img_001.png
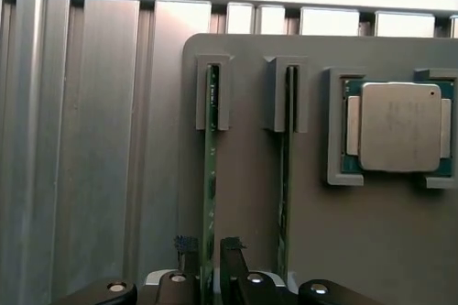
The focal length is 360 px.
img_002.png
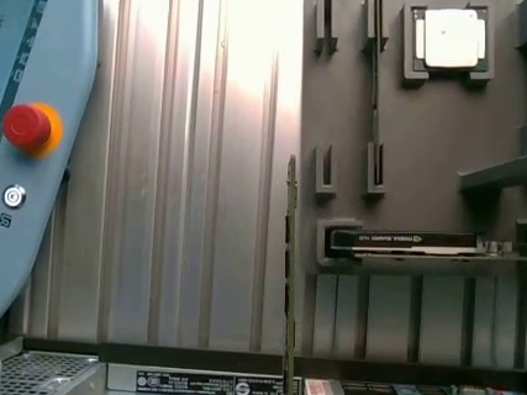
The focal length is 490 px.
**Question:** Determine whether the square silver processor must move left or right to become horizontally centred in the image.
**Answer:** left

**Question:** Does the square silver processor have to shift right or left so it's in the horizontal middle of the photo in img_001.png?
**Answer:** left

